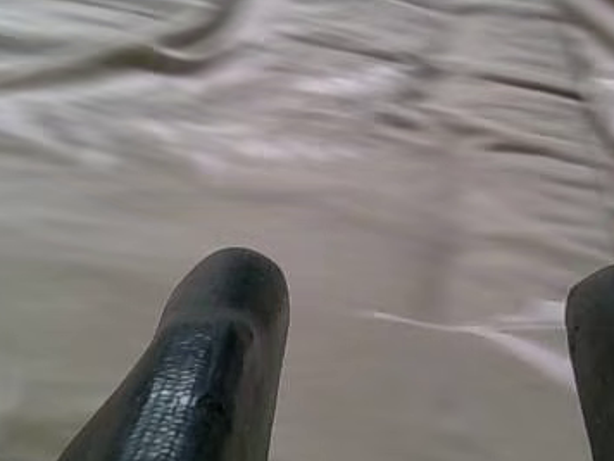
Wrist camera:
Looking through the camera, the surface at (x=221, y=114) is about 40.3 centimetres away.
Relative to the camera, the surface at (x=173, y=399) sits at a depth of 6.4 centimetres.
The estimated distance from the surface at (x=473, y=346) to the surface at (x=494, y=85) is 19.6 centimetres.
Of the two, the surface at (x=554, y=7) and the surface at (x=473, y=346), the one nearest the camera is the surface at (x=473, y=346).
The estimated distance from the surface at (x=435, y=415) to the surface at (x=554, y=7) is 33.4 centimetres.
